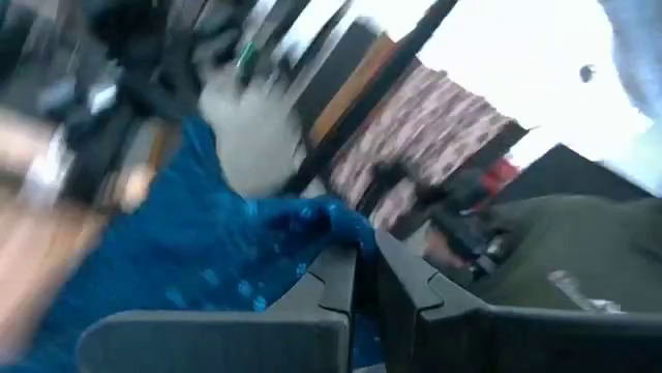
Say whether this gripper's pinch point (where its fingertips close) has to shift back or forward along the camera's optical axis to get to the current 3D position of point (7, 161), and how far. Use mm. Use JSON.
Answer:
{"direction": "forward", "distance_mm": 480}

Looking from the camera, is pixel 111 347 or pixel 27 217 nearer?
pixel 111 347

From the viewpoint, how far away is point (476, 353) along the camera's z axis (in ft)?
0.13

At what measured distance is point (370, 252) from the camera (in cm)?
9.2

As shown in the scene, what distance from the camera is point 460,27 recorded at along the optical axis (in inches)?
92.61

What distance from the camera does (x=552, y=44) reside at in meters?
2.22

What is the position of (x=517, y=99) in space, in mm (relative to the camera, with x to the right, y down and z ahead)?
(1297, -629, 2342)

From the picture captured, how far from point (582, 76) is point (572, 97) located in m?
0.15

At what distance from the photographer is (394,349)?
7.4 centimetres

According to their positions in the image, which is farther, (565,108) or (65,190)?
(565,108)

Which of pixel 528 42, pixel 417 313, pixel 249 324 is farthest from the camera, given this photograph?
pixel 528 42

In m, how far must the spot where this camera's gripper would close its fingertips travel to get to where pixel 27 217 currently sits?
0.69

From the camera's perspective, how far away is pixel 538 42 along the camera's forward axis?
7.364 ft

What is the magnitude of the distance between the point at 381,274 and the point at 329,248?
0.049ft

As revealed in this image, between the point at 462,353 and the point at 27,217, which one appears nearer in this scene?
the point at 462,353

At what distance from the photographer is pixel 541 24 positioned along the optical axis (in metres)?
2.22

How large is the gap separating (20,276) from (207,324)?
2.136 feet

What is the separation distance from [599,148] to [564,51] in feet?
2.28

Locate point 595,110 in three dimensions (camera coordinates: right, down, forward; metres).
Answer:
(1.752, -0.528, 2.216)

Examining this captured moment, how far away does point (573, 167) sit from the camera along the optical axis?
3.335 ft

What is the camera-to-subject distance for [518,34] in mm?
2270

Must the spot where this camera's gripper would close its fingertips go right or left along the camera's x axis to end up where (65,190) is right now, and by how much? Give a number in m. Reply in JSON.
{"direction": "left", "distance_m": 0.514}

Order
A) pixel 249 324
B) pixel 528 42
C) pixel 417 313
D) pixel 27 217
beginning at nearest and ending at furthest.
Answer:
pixel 249 324, pixel 417 313, pixel 27 217, pixel 528 42

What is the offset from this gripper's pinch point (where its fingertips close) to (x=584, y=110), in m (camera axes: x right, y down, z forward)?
(1.686, -0.552, 2.125)

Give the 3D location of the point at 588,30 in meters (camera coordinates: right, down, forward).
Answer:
(1.653, -1.030, 2.150)

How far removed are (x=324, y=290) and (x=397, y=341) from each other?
0.02m

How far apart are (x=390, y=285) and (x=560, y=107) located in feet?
9.02
